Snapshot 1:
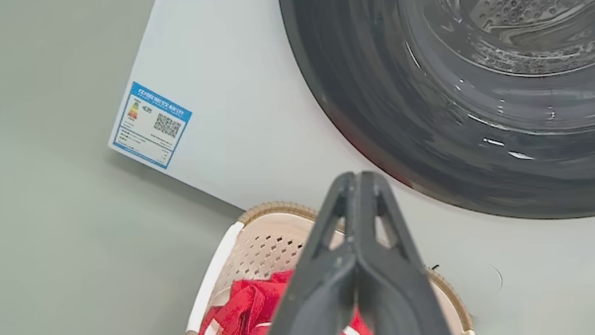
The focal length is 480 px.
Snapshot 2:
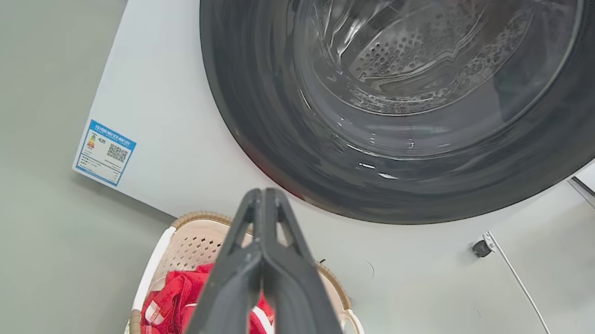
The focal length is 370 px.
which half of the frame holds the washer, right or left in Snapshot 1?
right
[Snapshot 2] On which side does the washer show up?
right
